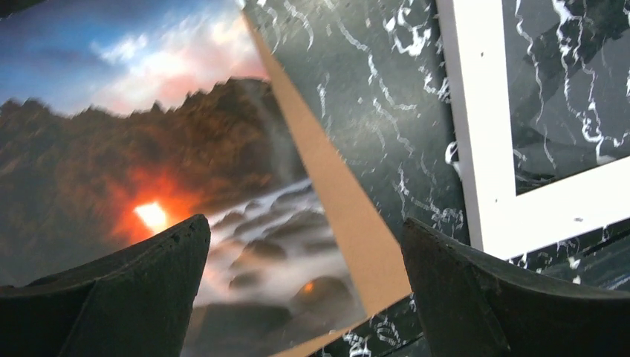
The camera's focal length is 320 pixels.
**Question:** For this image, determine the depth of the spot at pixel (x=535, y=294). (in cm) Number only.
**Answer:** 6.1

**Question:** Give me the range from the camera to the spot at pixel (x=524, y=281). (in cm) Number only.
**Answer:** 7.4

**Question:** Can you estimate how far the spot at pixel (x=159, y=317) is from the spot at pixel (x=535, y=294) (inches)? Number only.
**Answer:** 4.0

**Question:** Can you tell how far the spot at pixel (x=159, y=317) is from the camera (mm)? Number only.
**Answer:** 100

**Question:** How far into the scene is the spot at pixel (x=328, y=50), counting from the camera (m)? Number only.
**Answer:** 0.268

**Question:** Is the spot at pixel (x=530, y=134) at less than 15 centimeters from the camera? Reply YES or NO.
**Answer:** NO

